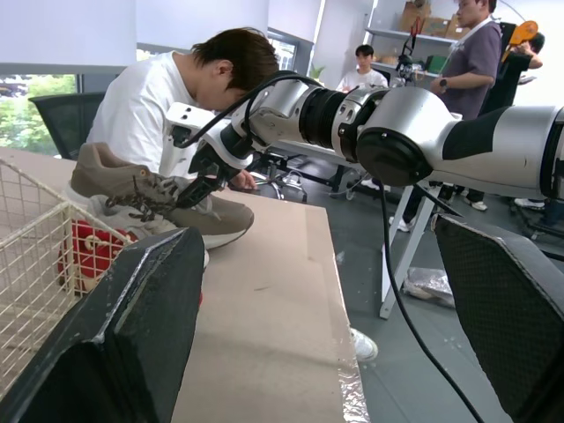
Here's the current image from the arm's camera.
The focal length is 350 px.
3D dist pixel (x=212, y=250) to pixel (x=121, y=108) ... 53.3 cm
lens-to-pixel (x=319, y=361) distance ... 33.2 cm
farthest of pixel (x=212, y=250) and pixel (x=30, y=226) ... pixel (x=212, y=250)
